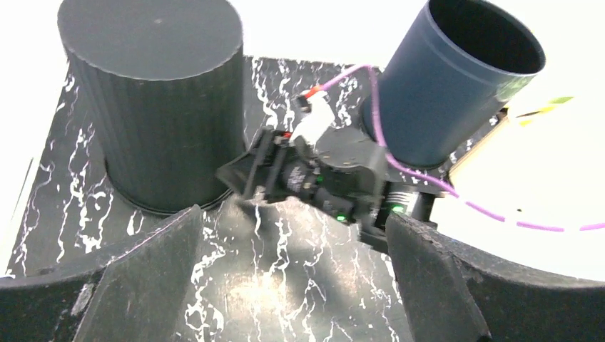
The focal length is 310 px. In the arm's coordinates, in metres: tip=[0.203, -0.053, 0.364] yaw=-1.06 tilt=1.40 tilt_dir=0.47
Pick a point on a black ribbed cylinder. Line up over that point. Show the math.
Black ribbed cylinder: pixel (154, 50)
Spot straight below the gripper: (238, 304)
Offset right in the image ~ -0.124 m
Offset up in the image ~ 0.206 m
Image right, in the arm's axes = (cos(yaw), sin(yaw)) = (cos(-1.06), sin(-1.06)) = (0.489, -0.872)
Image up, in the arm's axes = (-sin(yaw), cos(yaw)) = (0.872, 0.489)
Move = offset right * image right + offset up * image up = -0.124 * (0.489, -0.872) + 0.206 * (0.872, 0.489) = (0.119, 0.209) m
New position = tip + move = (0.203, -0.053) + (0.119, 0.209) = (0.322, 0.156) m
Length of the move = sqrt(0.119**2 + 0.209**2) = 0.241 m
Lined up already (within 0.02 m)? 0.241 >= 0.02, so no
